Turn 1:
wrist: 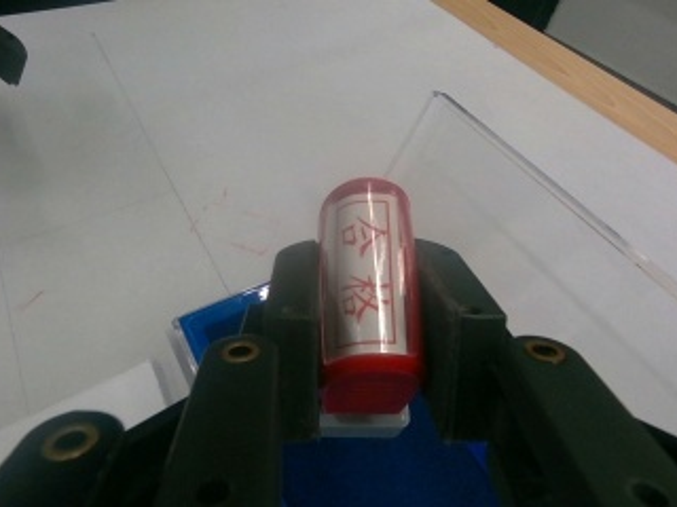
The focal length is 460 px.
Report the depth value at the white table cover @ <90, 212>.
241 millimetres, roughly.

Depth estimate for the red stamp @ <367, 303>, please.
88 millimetres from the camera.

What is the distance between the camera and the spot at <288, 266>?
I'd say 93 millimetres.

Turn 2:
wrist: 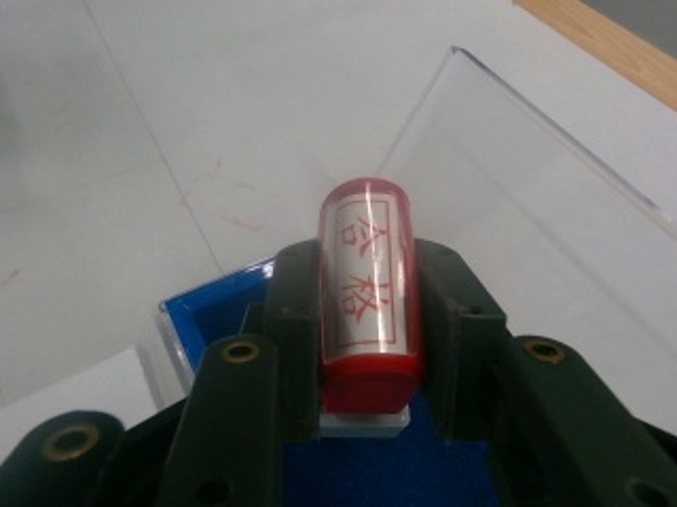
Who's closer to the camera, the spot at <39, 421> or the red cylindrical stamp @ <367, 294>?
The red cylindrical stamp @ <367, 294> is nearer.

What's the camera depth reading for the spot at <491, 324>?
Estimated at 75 millimetres.

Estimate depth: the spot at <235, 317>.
About 173 millimetres.

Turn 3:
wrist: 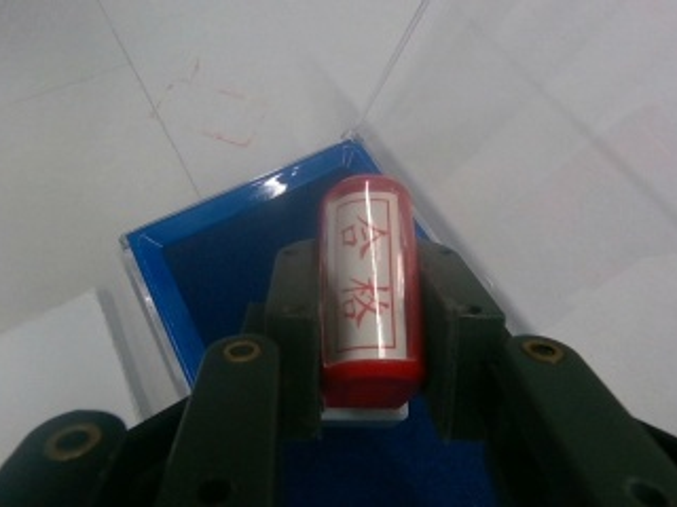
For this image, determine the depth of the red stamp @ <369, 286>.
Maybe 88 millimetres.

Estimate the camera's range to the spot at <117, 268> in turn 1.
Depth: 221 millimetres.

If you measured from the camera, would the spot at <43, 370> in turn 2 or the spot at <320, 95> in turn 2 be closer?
The spot at <43, 370> in turn 2 is closer.

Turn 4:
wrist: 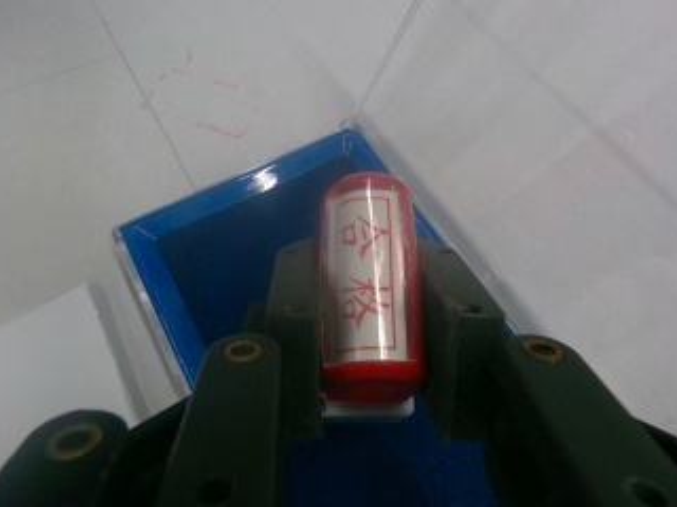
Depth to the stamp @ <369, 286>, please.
Close to 88 millimetres.

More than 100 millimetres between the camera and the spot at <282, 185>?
yes

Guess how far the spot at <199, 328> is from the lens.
Roughly 124 millimetres.

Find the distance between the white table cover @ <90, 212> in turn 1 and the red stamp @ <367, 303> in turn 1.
It's about 209 millimetres.

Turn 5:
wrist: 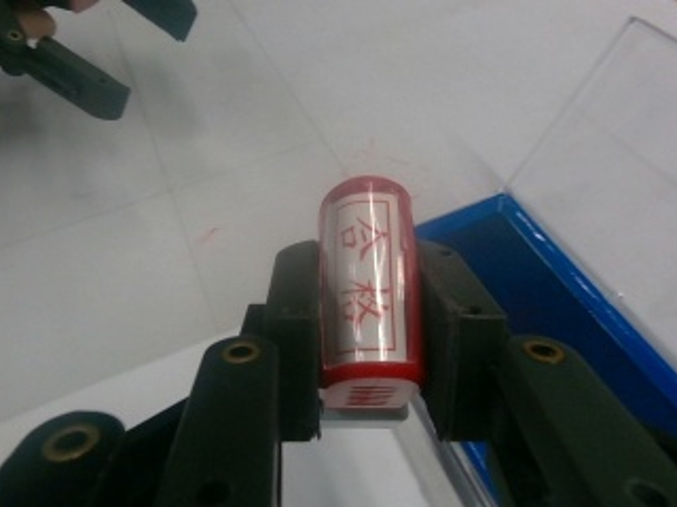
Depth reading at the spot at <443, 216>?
I'd estimate 214 millimetres.

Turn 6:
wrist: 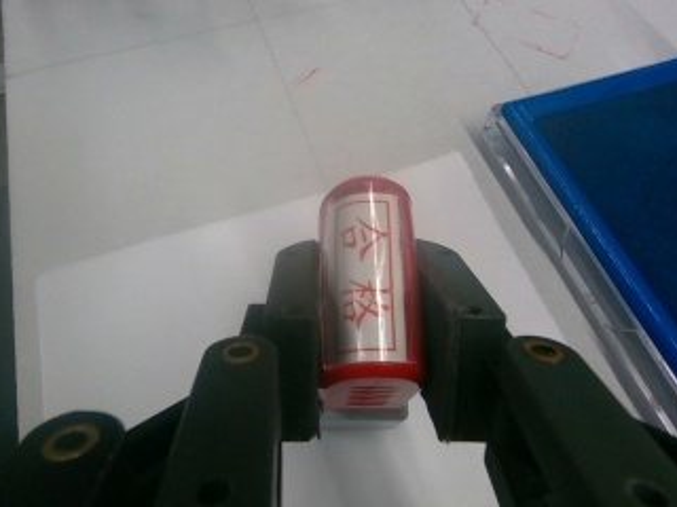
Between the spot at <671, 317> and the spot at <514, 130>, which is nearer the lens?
The spot at <671, 317> is nearer.

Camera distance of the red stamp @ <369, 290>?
The depth is 86 millimetres.

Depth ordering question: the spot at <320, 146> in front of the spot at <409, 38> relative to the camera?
yes

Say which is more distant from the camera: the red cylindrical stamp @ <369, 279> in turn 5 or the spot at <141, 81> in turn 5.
the spot at <141, 81> in turn 5

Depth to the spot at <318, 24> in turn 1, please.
Around 388 millimetres.

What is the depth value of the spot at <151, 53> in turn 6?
It's roughly 189 millimetres from the lens.

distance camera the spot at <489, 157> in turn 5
The spot at <489, 157> in turn 5 sits about 259 millimetres away.

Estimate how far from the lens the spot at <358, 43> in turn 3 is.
The spot at <358, 43> in turn 3 sits about 206 millimetres away.

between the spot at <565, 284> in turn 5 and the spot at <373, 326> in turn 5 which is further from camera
The spot at <565, 284> in turn 5 is further away.

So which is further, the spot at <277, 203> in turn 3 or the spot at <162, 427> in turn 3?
The spot at <277, 203> in turn 3.

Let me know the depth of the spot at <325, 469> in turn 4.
Looks like 111 millimetres.

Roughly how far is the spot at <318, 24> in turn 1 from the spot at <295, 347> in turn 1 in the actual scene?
I'd say 377 millimetres.

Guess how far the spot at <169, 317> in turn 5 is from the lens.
Somewhere near 204 millimetres.

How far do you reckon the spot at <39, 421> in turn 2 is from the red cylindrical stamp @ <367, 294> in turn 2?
139 millimetres

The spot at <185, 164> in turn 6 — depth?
Roughly 166 millimetres from the viewpoint.

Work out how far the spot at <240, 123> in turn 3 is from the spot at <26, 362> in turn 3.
My estimate is 111 millimetres.

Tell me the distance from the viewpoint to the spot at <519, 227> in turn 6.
It's roughly 158 millimetres from the lens.

